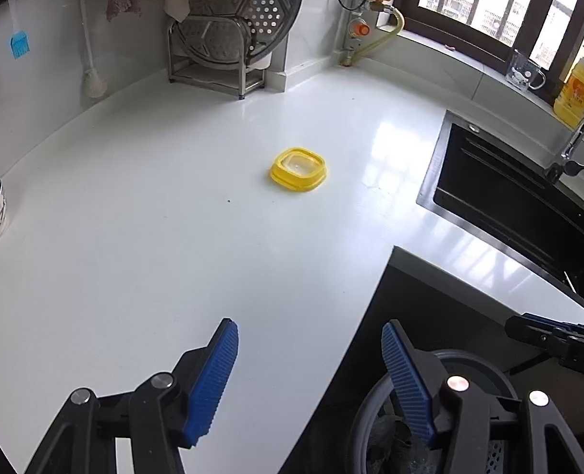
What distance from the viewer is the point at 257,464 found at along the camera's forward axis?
0.190 meters

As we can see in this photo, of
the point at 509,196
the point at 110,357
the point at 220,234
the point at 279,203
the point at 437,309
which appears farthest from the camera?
the point at 509,196

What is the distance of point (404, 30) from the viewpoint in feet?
2.244

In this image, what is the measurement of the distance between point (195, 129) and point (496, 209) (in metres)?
0.771

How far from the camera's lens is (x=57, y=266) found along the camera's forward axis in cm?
27.9

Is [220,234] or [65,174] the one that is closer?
[220,234]

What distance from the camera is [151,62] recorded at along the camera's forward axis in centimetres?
52.1

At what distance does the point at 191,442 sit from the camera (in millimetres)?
60

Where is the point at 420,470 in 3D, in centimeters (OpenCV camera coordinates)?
(21.2, 39.6, 34.5)

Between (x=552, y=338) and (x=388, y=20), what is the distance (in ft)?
3.094

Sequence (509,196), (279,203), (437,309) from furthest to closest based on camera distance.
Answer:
(509,196), (437,309), (279,203)

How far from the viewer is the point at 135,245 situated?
0.312m

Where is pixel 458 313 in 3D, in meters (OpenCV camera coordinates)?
(0.258, 0.119, 0.396)

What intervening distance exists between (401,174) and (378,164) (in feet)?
0.132

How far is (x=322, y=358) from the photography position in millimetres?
256

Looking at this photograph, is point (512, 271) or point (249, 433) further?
point (512, 271)

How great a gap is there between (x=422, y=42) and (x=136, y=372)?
929 millimetres

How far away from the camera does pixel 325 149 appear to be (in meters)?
0.457

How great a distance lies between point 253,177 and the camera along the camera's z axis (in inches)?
15.60

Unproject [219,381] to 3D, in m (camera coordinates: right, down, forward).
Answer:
(-0.026, 0.050, 0.091)

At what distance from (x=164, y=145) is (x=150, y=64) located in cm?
28.0

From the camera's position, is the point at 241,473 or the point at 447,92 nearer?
the point at 241,473

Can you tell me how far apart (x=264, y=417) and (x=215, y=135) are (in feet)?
1.353
